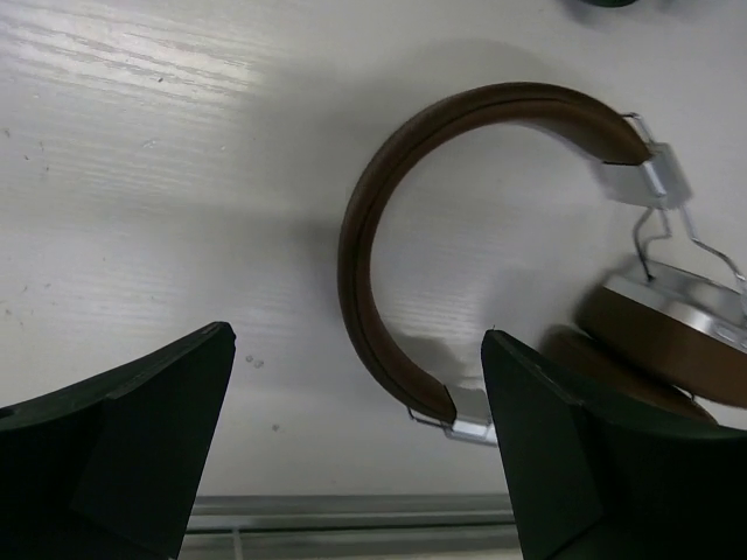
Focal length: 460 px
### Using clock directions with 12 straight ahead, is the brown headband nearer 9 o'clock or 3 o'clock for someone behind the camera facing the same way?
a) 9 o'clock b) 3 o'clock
b)

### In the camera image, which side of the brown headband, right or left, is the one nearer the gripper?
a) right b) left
b)

